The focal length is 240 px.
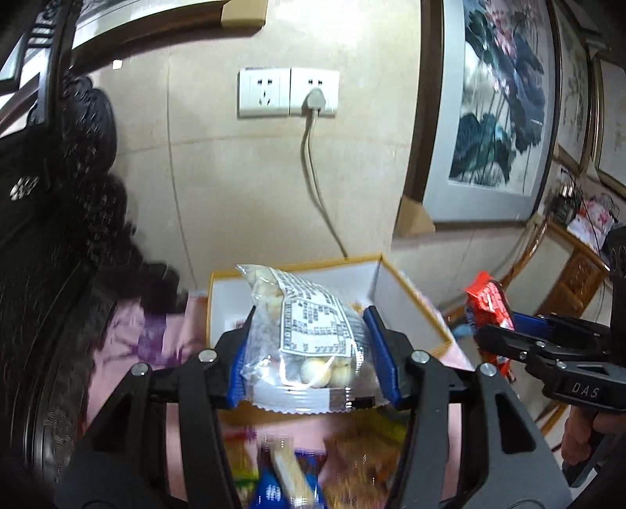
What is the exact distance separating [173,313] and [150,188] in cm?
25.6

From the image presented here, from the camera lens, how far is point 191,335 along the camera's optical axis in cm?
39.9

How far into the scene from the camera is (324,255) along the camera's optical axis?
543 millimetres

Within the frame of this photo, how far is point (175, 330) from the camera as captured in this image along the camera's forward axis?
401 mm

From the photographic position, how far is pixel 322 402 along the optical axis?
8.0cm

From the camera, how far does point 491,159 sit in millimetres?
467

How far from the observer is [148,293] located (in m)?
0.39

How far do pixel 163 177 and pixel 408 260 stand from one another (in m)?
0.61

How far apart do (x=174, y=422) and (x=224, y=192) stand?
404mm

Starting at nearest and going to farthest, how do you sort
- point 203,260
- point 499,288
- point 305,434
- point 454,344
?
point 499,288 < point 305,434 < point 454,344 < point 203,260

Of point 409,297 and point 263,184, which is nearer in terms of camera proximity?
point 409,297

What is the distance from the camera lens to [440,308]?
0.81 metres

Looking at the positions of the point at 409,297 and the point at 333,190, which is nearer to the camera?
the point at 409,297

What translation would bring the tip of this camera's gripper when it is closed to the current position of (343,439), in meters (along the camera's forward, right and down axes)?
(0.115, 0.042, 0.220)

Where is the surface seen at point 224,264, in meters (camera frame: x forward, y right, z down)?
(0.496, -0.189, 0.034)

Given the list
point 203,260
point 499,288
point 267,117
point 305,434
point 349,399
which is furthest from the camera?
point 203,260

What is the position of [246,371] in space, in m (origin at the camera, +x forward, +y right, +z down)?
(0.076, -0.023, 0.044)

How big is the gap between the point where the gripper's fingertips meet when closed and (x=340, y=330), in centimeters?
3.4

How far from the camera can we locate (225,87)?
0.31 metres

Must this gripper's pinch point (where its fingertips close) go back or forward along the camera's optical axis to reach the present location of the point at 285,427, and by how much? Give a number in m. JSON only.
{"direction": "forward", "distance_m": 0.144}

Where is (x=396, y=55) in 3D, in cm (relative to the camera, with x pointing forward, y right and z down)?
(33.0, 16.3, -37.3)

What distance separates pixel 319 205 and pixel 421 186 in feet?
0.71

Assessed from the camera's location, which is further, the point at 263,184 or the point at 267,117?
the point at 263,184

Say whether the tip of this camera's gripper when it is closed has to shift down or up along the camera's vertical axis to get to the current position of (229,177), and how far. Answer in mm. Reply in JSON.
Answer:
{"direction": "up", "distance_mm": 163}

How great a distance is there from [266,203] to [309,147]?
5.23 inches

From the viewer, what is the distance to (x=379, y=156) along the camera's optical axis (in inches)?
17.43

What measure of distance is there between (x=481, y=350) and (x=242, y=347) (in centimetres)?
14.8
